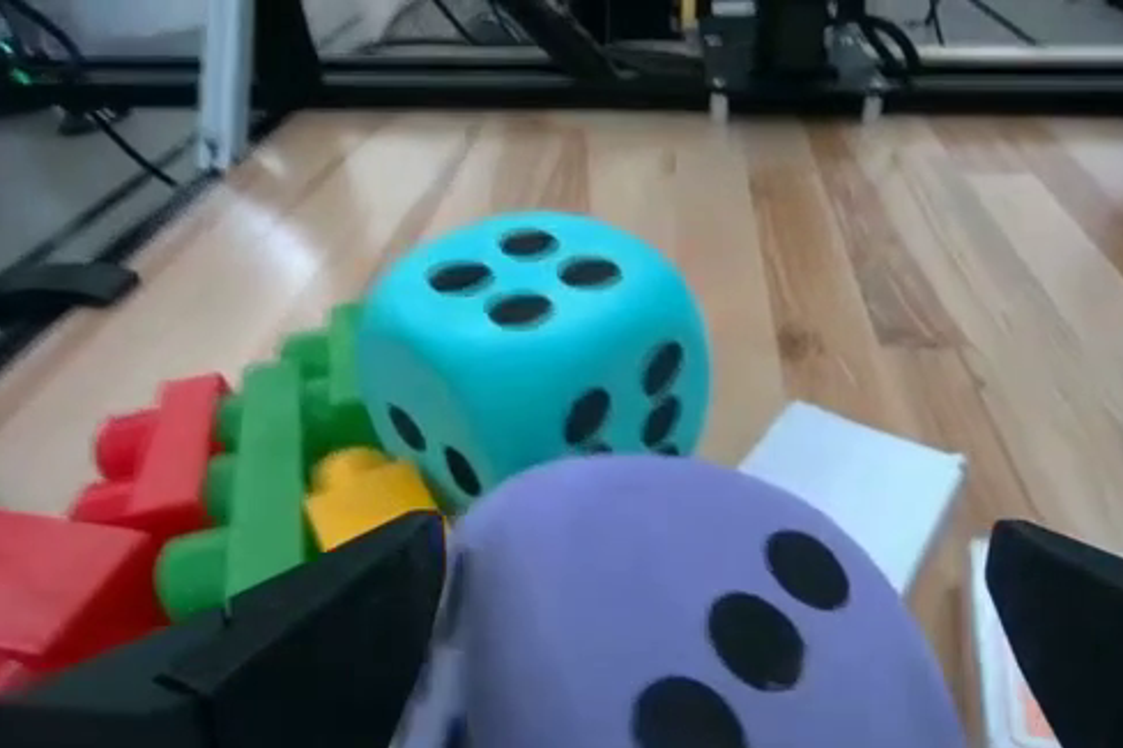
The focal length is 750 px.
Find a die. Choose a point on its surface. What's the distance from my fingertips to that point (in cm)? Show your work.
Where the fingertips would meet: at (721, 544), depth ≈ 10.9 cm
Die: at (535, 353), depth ≈ 18.2 cm
Ahead = object depth - fingertip depth = 18.2 - 10.9 = 7.3 cm
Right of the fingertips ≈ -3.8 cm
Down from the fingertips ≈ -3.4 cm
Total distance = √(ahead² + right² + down²) = √(7.3² + (-3.8)² + (-3.4)²) = 8.9 cm
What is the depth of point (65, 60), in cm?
56.3
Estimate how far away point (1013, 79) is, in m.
0.543
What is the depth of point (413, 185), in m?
0.445
